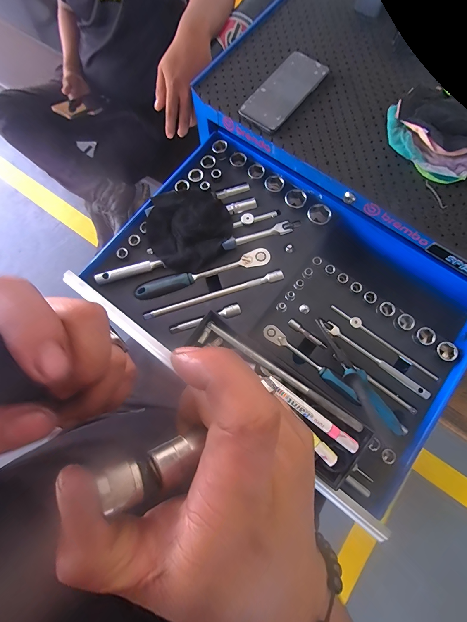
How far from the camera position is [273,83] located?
1.501 ft

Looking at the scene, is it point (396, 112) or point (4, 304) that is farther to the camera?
point (396, 112)

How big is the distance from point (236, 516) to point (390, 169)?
19.65 inches

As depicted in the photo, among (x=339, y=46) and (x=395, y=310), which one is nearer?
(x=395, y=310)

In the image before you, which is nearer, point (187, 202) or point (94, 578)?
point (94, 578)

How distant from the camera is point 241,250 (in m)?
0.48

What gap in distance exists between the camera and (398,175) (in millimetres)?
417

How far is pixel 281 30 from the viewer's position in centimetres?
49.0

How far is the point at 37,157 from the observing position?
3.039ft

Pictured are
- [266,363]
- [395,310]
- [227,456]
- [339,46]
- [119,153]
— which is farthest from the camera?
[119,153]

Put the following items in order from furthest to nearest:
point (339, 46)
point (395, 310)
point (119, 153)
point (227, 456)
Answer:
1. point (119, 153)
2. point (339, 46)
3. point (395, 310)
4. point (227, 456)

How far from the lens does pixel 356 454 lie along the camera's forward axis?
1.170 ft

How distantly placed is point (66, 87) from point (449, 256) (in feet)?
3.91

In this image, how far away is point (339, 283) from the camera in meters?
0.46

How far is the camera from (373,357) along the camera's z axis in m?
0.43

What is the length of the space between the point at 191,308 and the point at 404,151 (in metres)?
0.42

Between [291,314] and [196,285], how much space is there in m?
0.17

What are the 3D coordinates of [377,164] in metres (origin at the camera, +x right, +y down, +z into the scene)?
(0.224, -0.229, 0.422)

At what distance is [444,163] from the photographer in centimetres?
40.0

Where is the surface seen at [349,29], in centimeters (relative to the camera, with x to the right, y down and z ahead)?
(21.1, -51.3, 49.4)

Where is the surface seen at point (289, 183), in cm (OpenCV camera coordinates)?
(10.3, -23.5, 50.1)

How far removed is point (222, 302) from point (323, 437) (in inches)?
10.01

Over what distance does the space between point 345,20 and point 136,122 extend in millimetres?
724
